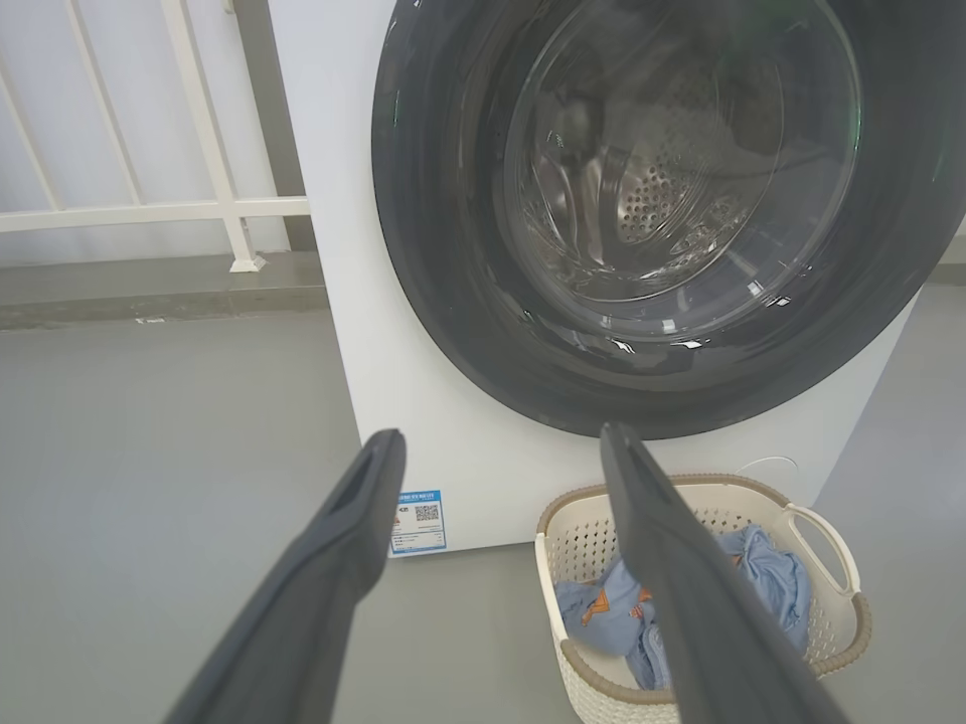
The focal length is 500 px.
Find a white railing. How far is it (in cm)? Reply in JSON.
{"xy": [223, 207], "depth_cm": 110.8}
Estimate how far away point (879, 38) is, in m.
0.336
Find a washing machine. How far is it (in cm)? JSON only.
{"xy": [649, 264], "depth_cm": 48.6}
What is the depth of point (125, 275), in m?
1.175
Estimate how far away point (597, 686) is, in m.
0.374
